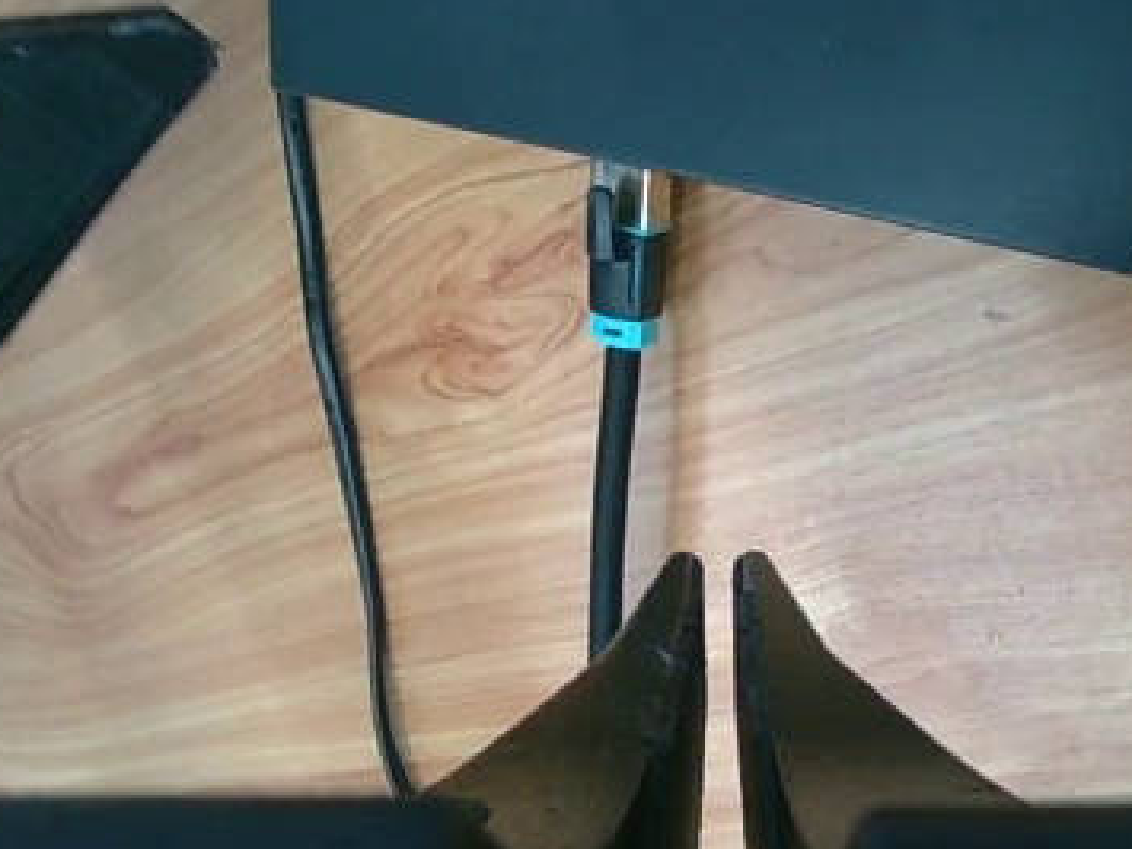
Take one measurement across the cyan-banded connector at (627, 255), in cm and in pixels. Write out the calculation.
Actual span: about 1.4 cm
Endpoints: (588, 255), (668, 255)
Span in pixels = 668 - 588 = 80 px
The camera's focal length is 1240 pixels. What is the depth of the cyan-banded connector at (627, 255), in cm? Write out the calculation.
Distance = focal length * actual span / span in pixels = 1240 * 1.4 / 80 = 21.7 cm
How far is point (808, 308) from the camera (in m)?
0.215
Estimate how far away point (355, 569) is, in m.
0.291
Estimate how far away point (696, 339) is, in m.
0.228
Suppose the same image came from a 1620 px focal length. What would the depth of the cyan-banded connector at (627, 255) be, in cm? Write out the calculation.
Distance = focal length * actual span / span in pixels = 1620 * 1.4 / 80 = 28.4 cm
